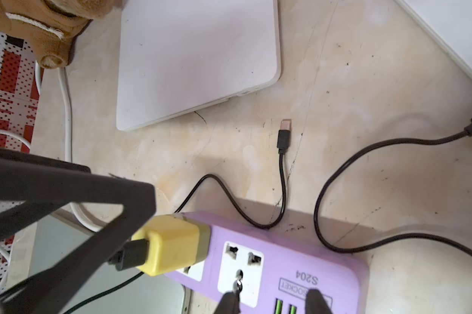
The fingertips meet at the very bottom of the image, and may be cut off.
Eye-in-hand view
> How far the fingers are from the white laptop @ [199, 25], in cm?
24.7
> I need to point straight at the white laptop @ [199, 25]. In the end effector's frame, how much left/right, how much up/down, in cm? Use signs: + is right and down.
-6.9, -9.4
